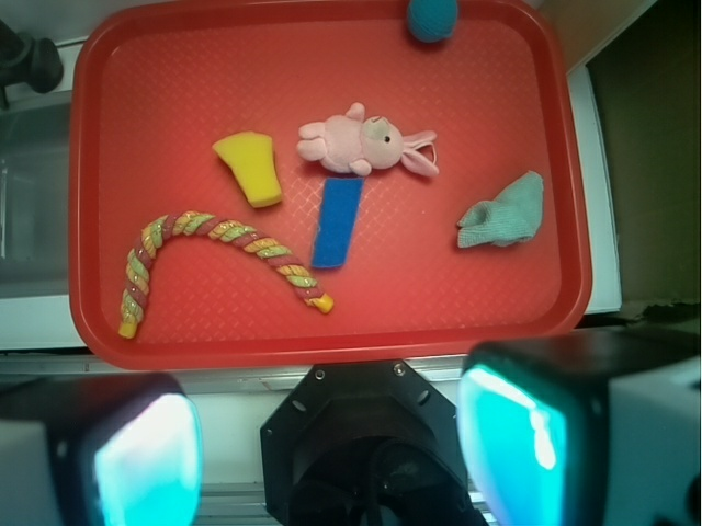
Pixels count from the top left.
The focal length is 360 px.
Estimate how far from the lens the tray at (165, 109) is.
approximately 0.297 m
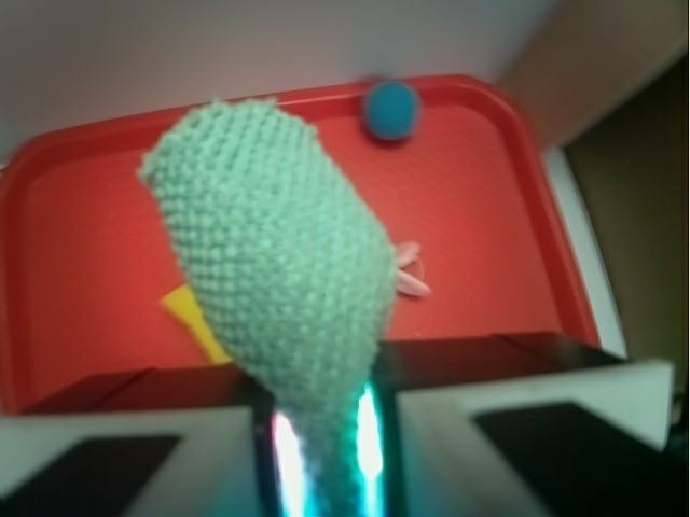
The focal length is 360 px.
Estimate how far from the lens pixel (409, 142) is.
approximately 0.276 m
